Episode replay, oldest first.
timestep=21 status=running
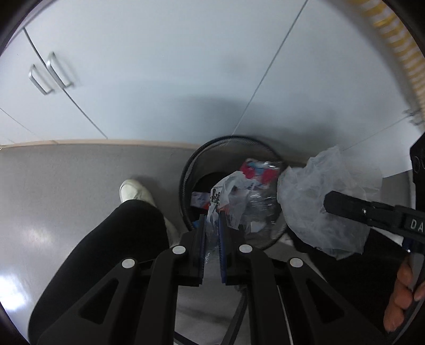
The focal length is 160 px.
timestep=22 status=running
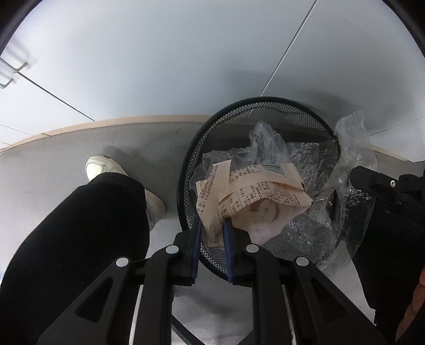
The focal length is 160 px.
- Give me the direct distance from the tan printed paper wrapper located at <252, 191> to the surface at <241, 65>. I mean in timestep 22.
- 7.0in
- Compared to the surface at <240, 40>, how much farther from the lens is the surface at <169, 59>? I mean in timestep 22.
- 1.5in
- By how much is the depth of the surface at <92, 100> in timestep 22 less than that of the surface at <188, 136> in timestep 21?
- 8.6in
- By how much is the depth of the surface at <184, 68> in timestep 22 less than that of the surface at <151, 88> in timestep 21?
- 2.1in
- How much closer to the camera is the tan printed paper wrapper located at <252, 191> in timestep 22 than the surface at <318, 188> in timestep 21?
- 2.4in
